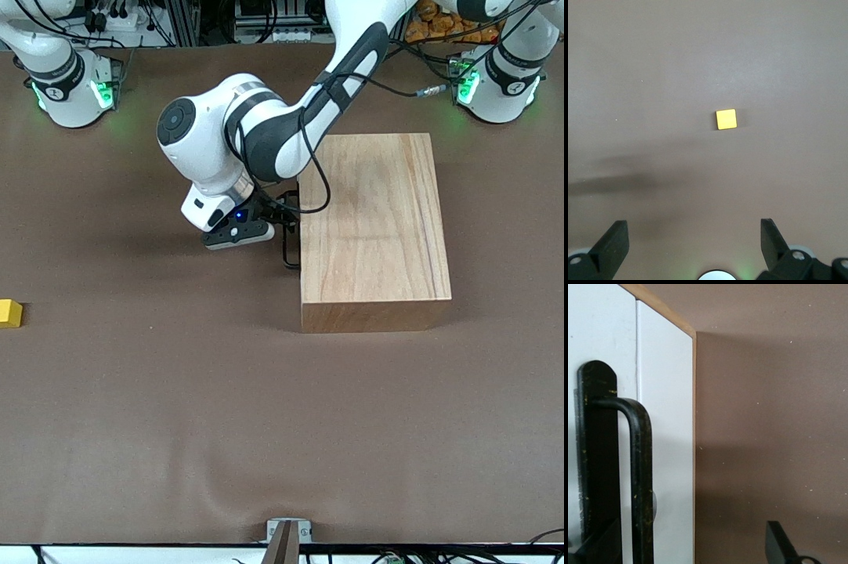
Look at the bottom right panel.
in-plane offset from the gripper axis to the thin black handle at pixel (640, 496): left by 1.1 inches and up by 1.3 inches
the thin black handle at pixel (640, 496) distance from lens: 5.4 inches
